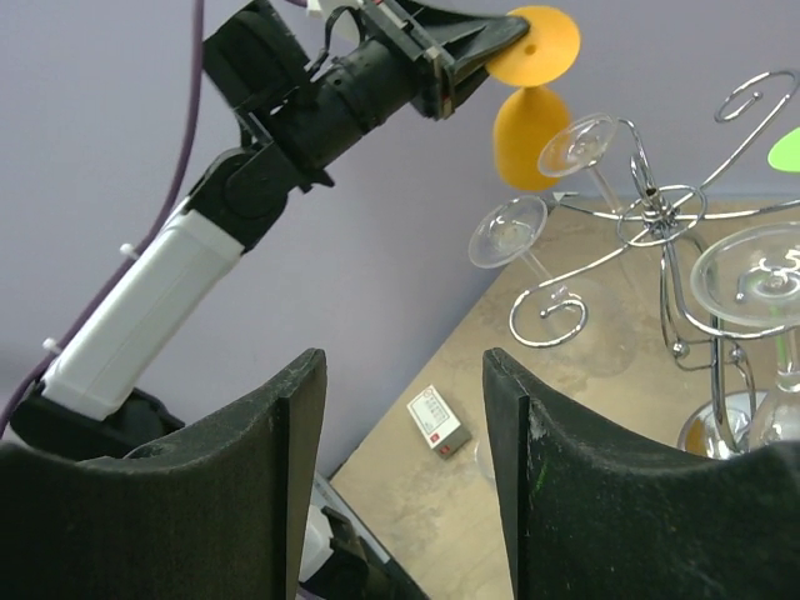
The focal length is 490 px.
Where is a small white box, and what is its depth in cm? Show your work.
Location: (438, 421)
Opposite edges: (422, 434), (451, 412)
Span in pixels = √((451 − 422)² + (434 − 412)²) = 36 px
Actual span ≈ 5.4 cm
Depth = focal length × actual span ÷ span in pixels = 490 × 5.4 ÷ 36 = 73.5 cm
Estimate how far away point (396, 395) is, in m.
0.93
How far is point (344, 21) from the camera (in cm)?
41.6
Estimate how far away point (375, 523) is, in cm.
71.4
